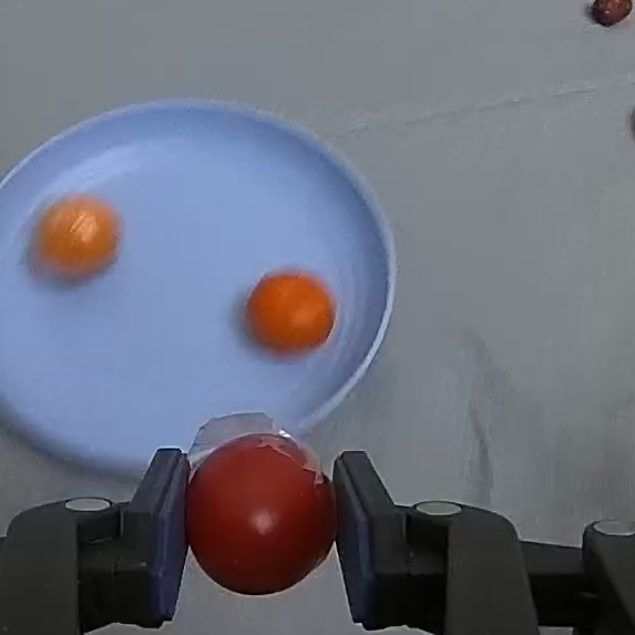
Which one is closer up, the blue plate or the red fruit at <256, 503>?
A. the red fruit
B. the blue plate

A.

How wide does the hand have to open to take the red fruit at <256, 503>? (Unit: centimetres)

2.4 centimetres.

